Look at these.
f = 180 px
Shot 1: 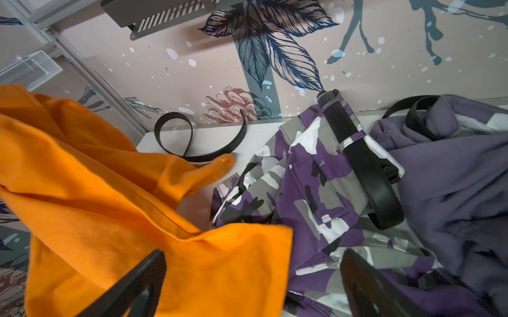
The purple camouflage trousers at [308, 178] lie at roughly 369 mm from the camera.
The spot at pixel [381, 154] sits 286 mm from the camera.
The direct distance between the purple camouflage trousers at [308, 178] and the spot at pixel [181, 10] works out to 364 mm.
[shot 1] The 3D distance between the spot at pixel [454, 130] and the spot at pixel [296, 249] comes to 365 mm.
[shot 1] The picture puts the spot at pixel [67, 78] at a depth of 591 mm.
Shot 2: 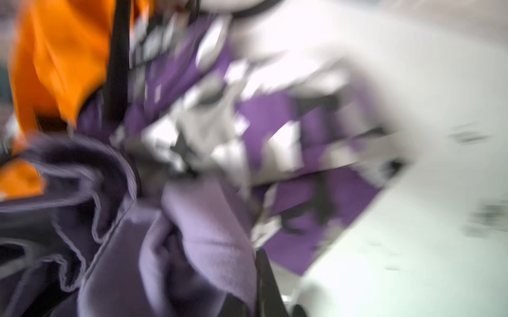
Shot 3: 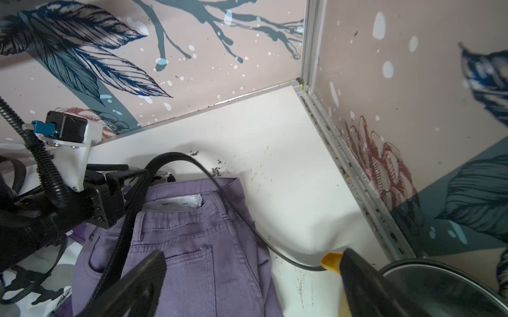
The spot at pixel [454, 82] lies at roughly 191 mm from the camera.
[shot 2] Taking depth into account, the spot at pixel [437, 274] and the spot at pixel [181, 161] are 335 mm apart.
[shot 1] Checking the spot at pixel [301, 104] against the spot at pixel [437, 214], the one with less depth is the spot at pixel [437, 214].
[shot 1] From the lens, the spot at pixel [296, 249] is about 297 mm away.
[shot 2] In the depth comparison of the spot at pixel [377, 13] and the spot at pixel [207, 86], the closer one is the spot at pixel [207, 86].
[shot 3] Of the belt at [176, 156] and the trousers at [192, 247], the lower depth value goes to the trousers.
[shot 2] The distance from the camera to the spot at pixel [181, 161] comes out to 227 mm.
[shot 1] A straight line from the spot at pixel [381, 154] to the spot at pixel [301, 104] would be 317 mm long.
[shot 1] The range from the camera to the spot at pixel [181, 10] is 295 mm.
